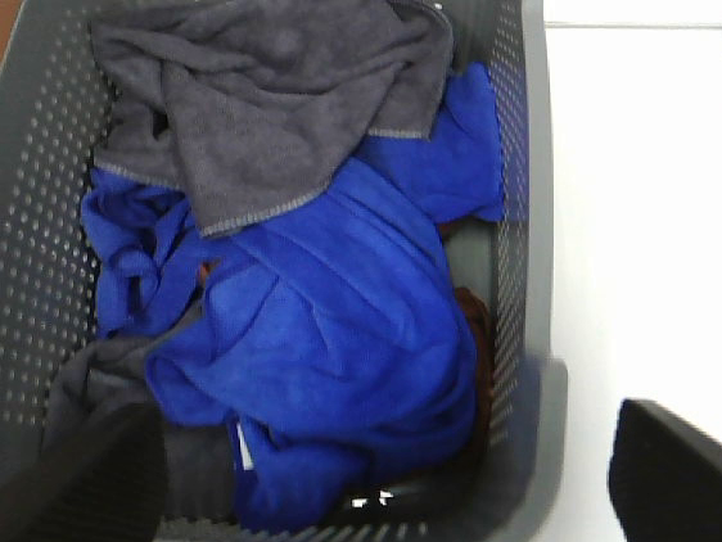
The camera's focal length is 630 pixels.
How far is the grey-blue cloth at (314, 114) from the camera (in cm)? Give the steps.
True size ≈ 20.3 cm
Edge pixels: (113, 121), (436, 111)
Size in pixels = sqrt((436 - 113)^2 + (121 - 111)^2) = 323 px
Depth = focal length * true size / size in pixels = 630 * 20.3 / 323 = 39.6 cm
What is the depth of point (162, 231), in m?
0.389
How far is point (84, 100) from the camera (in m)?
0.384
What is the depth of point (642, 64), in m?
0.478
